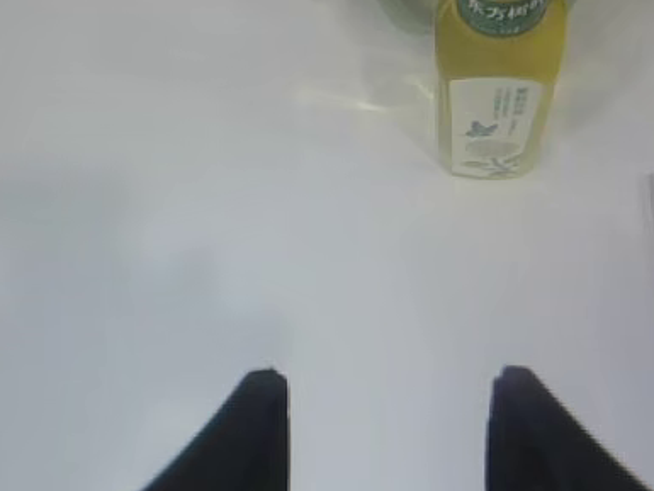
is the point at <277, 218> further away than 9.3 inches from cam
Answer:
yes
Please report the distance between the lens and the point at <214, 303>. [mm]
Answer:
491 millimeters, roughly.
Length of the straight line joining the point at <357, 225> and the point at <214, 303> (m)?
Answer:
That's roughly 0.095 meters.
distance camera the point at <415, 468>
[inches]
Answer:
It's roughly 17.6 inches from the lens.
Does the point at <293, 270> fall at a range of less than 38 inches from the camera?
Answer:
yes
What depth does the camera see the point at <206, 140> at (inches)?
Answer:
Maybe 20.7 inches.
